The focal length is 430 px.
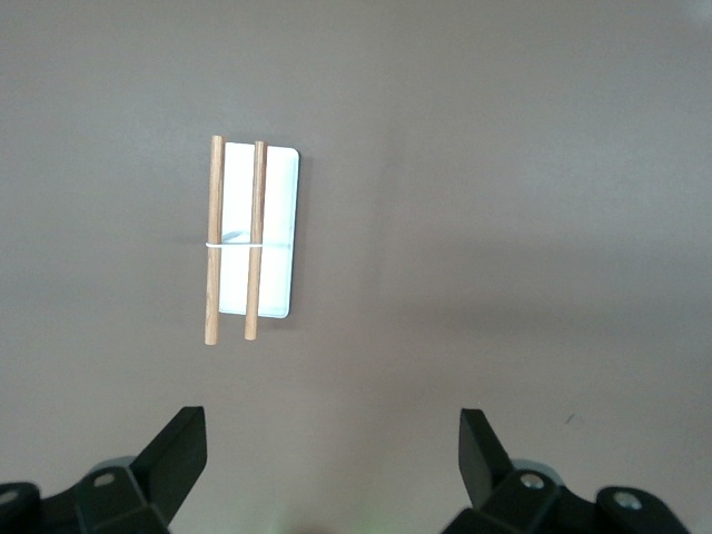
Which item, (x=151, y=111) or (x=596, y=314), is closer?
(x=151, y=111)

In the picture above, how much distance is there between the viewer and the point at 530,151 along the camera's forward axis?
23.31 inches

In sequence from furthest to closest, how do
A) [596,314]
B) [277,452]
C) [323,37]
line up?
[277,452]
[596,314]
[323,37]

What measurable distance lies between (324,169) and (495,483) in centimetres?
53.1

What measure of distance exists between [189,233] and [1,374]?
1.227 feet

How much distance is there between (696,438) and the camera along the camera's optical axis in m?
0.668

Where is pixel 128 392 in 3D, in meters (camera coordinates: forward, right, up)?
(0.660, -0.356, -0.186)

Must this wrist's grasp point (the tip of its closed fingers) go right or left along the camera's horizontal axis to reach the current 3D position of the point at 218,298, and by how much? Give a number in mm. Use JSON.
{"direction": "left", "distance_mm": 158}

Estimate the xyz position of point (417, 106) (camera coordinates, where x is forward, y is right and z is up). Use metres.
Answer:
(0.583, 0.079, 0.224)

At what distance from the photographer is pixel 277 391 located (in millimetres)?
658

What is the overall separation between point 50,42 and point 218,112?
0.237 meters

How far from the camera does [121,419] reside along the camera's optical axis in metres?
0.669

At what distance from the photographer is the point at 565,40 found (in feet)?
1.856

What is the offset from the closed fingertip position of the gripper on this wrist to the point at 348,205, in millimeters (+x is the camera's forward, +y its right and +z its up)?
(443, -5, 156)

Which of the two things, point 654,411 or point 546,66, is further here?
point 654,411

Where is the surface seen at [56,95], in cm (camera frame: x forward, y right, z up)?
(58.3, -41.3, 24.1)

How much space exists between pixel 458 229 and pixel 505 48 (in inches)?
9.71

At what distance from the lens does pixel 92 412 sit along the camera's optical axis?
0.667 metres

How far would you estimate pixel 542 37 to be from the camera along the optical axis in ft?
1.854

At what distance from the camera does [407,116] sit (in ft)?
1.919

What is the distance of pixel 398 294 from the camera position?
630 mm

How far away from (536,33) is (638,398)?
21.77 inches

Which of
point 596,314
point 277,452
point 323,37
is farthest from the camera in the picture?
point 277,452

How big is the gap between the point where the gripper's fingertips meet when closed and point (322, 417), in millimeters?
529

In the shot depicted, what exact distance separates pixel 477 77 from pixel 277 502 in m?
0.708

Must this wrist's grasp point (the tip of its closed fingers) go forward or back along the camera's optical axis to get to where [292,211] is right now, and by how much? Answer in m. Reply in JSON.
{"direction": "forward", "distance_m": 0.437}

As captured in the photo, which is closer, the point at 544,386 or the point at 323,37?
the point at 323,37
